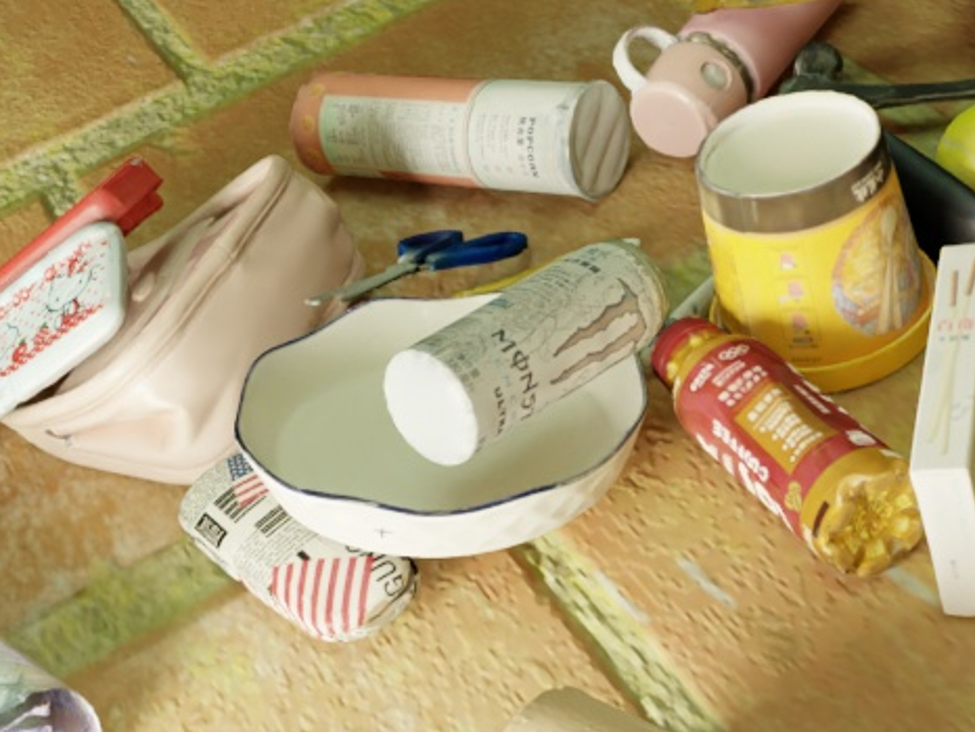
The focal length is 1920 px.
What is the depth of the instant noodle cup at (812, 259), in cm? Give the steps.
Edge pixels: (827, 89), (827, 392)
True size parallel to the image plane ~ 15.3 cm
Size in pixels = 392 - 89 = 303 px
Distance = focal length * true size / size in pixels = 1920 * 15.3 / 303 = 97.0 cm
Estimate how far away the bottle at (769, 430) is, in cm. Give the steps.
Edge pixels: (665, 326), (910, 551)
True size parallel to the image plane ~ 15.6 cm
Size in pixels = sqrt((910 - 665)**2 + (551 - 326)**2) = 333 px
Distance = focal length * true size / size in pixels = 1920 * 15.6 / 333 = 89.9 cm
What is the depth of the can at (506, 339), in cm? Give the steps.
Edge pixels: (396, 429), (658, 270)
True size parallel to the image plane ~ 14.5 cm
Size in pixels = sqrt((658 - 396)**2 + (429 - 270)**2) = 306 px
Distance = focal length * true size / size in pixels = 1920 * 14.5 / 306 = 91.0 cm
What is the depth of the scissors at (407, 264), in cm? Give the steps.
Edge pixels: (309, 302), (528, 241)
True size parallel to the image plane ~ 12.7 cm
Size in pixels = sqrt((528 - 309)**2 + (302 - 241)**2) = 227 px
Distance = focal length * true size / size in pixels = 1920 * 12.7 / 227 = 107.4 cm
